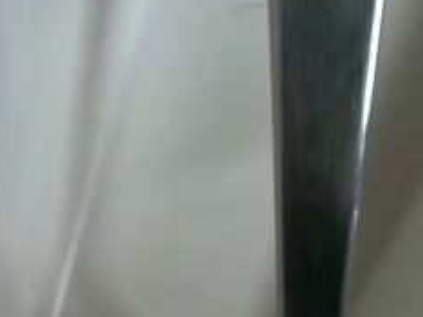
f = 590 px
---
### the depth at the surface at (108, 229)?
~154 millimetres

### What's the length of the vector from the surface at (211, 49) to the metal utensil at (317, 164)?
~76 millimetres

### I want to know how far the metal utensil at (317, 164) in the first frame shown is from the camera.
~62 millimetres

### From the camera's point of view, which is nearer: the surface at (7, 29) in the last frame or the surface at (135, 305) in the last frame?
the surface at (7, 29) in the last frame

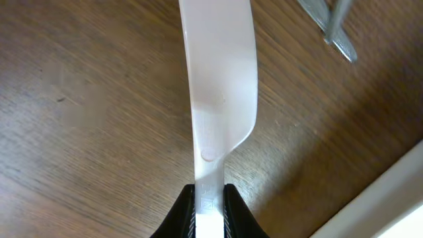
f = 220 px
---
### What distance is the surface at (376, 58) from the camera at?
~126 millimetres

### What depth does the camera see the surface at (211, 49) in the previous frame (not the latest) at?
~132 millimetres

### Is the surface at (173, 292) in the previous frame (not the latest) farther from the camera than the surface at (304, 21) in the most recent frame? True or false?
true

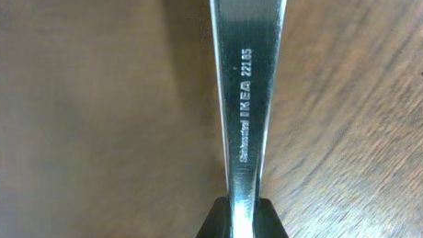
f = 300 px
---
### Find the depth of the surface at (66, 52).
~99 millimetres

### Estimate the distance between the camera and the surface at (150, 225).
~137 millimetres

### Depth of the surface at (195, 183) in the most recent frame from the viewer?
~116 millimetres

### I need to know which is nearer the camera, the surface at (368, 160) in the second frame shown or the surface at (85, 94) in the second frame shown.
the surface at (85, 94) in the second frame shown

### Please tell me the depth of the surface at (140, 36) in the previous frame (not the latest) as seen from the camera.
~120 millimetres

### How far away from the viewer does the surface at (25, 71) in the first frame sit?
~137 millimetres

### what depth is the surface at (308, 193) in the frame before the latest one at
~167 millimetres

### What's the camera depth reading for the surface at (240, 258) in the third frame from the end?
~149 millimetres

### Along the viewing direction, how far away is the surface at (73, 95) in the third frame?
~108 millimetres

